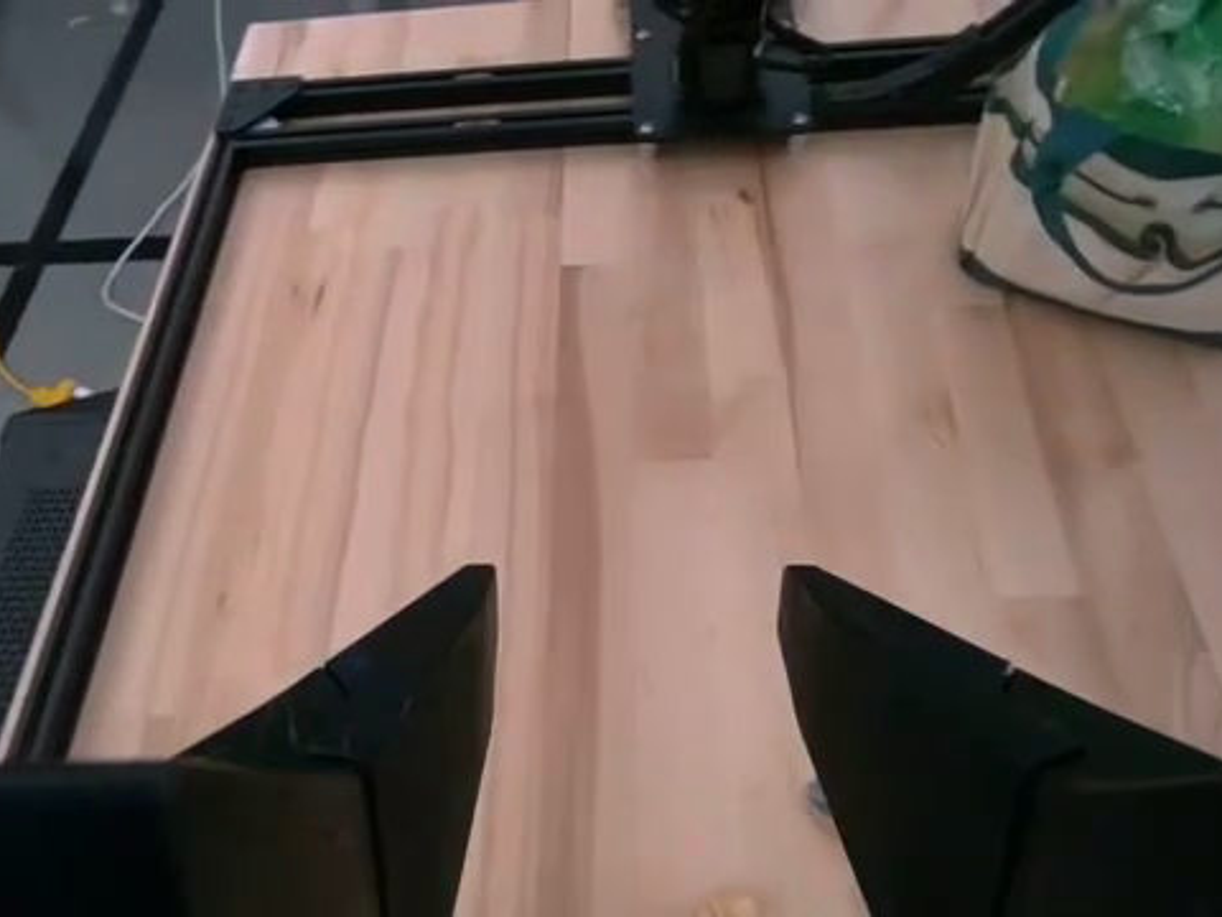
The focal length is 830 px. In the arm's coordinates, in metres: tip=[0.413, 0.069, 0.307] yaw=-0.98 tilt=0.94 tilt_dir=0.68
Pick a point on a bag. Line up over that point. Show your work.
Bag: at (1200, 243)
Where the gripper would land: (676, 895)
Offset right in the image ≈ 0.273 m
Offset up in the image ≈ 0.266 m
Image right, in the arm's axes = (cos(yaw), sin(yaw)) = (cos(-0.98), sin(-0.98)) = (0.557, -0.830)
Image up, in the arm's axes = (-sin(yaw), cos(yaw)) = (0.830, 0.557)
Move = offset right * image right + offset up * image up = 0.273 * (0.557, -0.830) + 0.266 * (0.830, 0.557) = (0.373, -0.078) m
New position = tip + move = (0.413, 0.069) + (0.373, -0.078) = (0.786, -0.009) m
Length of the move = sqrt(0.373^2 + (-0.078)^2) = 0.381 m
Already lined up (within 0.02 m)? 0.381 >= 0.02, so no
